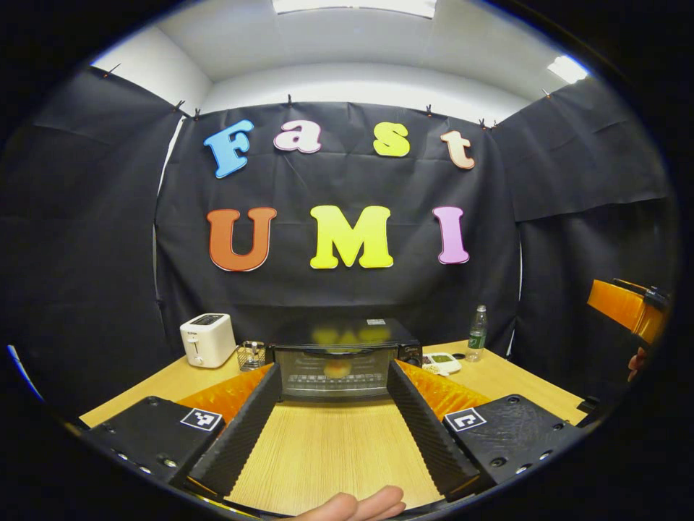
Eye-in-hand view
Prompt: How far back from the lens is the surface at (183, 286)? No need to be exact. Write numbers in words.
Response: Eighty-one centimetres.

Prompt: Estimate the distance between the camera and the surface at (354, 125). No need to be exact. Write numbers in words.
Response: Ninety-six centimetres.

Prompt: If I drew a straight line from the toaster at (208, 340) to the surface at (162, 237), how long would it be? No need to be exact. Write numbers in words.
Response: Sixty-two centimetres.

